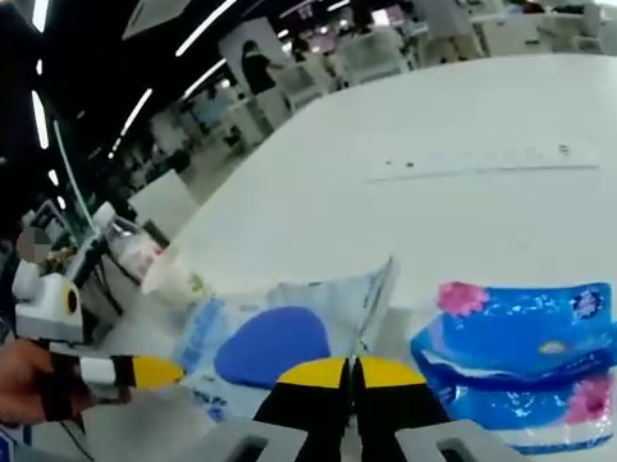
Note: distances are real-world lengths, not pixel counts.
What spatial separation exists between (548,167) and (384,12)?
306.5 centimetres

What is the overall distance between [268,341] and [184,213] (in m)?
1.892

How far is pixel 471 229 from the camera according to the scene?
0.661 ft

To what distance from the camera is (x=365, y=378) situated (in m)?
0.085

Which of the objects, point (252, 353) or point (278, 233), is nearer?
point (252, 353)

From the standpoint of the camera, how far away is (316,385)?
0.082m

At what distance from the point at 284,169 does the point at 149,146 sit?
16.821 ft

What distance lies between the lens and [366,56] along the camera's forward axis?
1839mm

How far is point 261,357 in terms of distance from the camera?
17.0 centimetres

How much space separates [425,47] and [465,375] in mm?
2955

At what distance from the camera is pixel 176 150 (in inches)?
180.01

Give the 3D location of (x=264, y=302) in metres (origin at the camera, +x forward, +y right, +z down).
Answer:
(0.233, -0.040, 0.063)

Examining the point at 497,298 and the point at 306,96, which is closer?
the point at 497,298

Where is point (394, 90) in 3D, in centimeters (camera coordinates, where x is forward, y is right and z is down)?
(60.6, 21.3, -36.6)

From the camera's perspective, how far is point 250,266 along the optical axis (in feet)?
1.092

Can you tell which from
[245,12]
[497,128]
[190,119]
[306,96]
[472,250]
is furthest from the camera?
[190,119]

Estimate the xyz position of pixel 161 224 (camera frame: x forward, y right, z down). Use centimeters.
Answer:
(174.8, -105.9, -4.2)

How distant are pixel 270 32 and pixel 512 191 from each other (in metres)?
4.761

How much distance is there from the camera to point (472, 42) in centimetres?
168.9

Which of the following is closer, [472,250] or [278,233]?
[472,250]

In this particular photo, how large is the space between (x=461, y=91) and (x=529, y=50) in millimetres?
2635

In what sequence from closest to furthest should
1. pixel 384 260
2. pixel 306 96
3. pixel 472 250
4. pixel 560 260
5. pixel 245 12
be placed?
pixel 560 260, pixel 472 250, pixel 384 260, pixel 306 96, pixel 245 12

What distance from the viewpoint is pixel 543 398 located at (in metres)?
0.083
